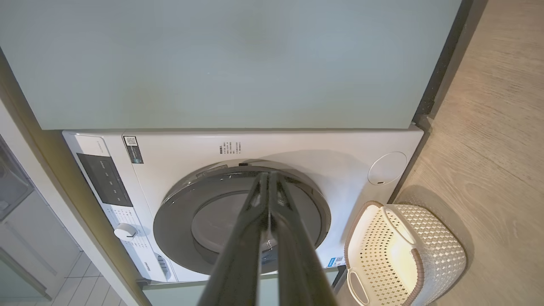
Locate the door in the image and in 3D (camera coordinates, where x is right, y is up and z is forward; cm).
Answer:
(178,221), at (-24.0, -18.1, 54.6)

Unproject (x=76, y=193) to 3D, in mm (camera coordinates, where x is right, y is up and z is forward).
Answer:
(-444, -93, 463)

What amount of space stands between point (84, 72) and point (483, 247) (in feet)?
2.671

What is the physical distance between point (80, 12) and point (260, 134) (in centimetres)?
35.1

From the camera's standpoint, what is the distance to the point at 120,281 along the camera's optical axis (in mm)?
632

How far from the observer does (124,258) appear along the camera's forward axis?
2.118ft

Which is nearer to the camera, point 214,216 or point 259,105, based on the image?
point 259,105

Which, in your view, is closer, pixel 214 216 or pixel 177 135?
pixel 177 135

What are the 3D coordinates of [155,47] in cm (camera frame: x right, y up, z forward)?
(-18.7, 17.3, 33.6)

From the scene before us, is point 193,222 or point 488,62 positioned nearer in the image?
point 488,62

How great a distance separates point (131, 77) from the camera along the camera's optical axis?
1.157ft

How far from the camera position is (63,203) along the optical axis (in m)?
0.439

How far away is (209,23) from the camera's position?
0.330m

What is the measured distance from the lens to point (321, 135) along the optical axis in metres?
0.471

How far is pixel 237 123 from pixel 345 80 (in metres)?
0.232

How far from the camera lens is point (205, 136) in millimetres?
432

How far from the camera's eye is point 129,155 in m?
0.430

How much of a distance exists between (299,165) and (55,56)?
0.498m
